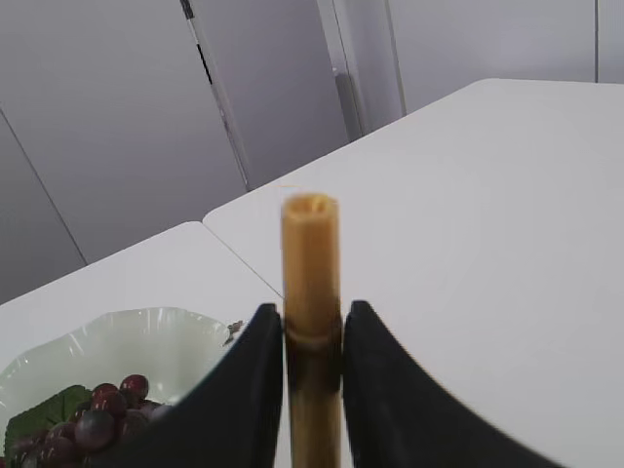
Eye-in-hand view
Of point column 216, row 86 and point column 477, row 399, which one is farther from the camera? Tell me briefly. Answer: Point column 216, row 86 is the more distant one.
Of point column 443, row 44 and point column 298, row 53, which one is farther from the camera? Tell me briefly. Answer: Point column 298, row 53 is the more distant one.
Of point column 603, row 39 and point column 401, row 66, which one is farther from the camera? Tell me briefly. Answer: Point column 401, row 66 is the more distant one.
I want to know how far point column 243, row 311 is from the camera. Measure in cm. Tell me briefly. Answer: Its depth is about 46.4 centimeters.
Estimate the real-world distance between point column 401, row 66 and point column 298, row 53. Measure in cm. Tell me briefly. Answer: That's roughly 26.4 centimeters.
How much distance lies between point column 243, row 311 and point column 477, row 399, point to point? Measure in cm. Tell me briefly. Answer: About 23.3 centimeters apart.
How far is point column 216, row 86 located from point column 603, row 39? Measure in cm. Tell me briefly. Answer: They're about 75.3 centimeters apart.
